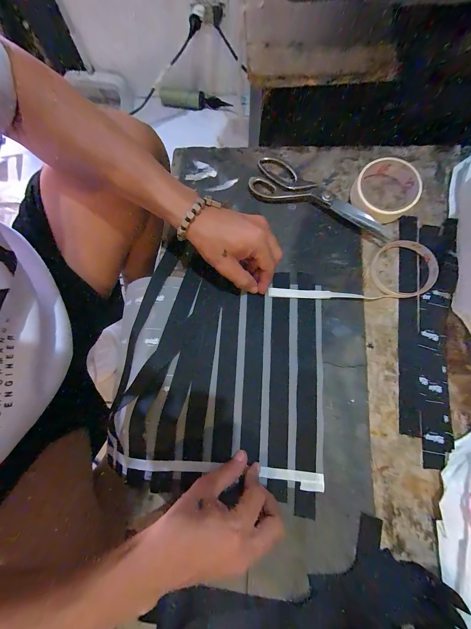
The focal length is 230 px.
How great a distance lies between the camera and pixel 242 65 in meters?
0.759

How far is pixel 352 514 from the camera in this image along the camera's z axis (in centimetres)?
27.5

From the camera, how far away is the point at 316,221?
1.194ft

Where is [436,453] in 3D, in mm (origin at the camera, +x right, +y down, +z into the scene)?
(253, 178, 289)

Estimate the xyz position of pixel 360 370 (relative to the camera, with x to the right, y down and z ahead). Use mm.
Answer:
(170, 79, 314)

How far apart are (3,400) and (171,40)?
122.3cm

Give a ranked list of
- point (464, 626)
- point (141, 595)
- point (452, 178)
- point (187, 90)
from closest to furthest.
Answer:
1. point (141, 595)
2. point (464, 626)
3. point (452, 178)
4. point (187, 90)

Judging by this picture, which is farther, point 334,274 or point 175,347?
point 334,274

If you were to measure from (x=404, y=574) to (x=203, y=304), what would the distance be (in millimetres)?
407

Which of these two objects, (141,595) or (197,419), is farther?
(197,419)

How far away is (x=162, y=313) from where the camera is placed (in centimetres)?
32.6

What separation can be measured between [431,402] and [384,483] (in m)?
0.121

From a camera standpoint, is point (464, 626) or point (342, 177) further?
point (342, 177)

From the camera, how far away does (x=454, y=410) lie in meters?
0.302

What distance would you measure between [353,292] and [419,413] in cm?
17.9

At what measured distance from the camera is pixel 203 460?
0.926 ft

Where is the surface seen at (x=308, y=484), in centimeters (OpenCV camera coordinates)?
(9.1, 21.6, 28.0)

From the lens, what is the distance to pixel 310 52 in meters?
0.374

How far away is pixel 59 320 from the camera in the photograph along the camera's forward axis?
30.7cm

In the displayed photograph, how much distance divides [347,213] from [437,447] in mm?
340

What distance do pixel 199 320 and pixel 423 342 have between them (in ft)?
1.034

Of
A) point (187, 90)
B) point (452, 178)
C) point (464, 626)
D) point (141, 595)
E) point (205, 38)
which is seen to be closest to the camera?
point (141, 595)

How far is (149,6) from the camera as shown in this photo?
0.798m
